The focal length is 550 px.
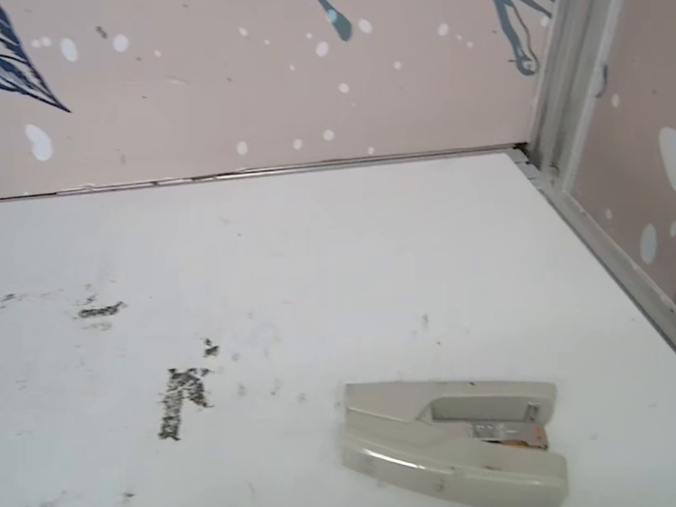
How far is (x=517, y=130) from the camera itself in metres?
0.546

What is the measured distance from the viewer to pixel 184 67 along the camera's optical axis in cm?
47.2

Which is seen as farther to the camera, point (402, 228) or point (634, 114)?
point (634, 114)

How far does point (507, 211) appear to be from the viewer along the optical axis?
0.429 meters

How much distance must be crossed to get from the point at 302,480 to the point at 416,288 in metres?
0.151

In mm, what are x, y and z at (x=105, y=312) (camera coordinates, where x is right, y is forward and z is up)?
(-143, 346, -36)

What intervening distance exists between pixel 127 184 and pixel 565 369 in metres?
0.388

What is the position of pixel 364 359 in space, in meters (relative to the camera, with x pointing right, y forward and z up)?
(0.016, 0.311, -0.058)

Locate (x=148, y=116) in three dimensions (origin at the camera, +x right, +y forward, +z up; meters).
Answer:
(-0.157, 0.484, 0.104)

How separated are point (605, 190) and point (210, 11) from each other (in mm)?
360

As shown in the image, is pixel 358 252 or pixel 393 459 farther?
pixel 358 252

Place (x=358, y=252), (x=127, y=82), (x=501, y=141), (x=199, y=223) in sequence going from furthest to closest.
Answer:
1. (x=501, y=141)
2. (x=127, y=82)
3. (x=199, y=223)
4. (x=358, y=252)

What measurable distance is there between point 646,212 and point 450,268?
0.186 m

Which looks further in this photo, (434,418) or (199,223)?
(199,223)

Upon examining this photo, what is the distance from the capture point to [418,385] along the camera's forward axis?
0.258 meters

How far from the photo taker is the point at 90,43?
453 mm

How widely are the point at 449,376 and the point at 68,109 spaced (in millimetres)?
369

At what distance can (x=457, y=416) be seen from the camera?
0.252 metres

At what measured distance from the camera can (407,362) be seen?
0.309 m

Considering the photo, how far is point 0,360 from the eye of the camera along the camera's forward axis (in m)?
0.315

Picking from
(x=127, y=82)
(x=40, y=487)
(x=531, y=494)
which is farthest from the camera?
(x=127, y=82)

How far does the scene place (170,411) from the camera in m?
0.285

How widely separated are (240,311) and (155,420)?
0.284 feet
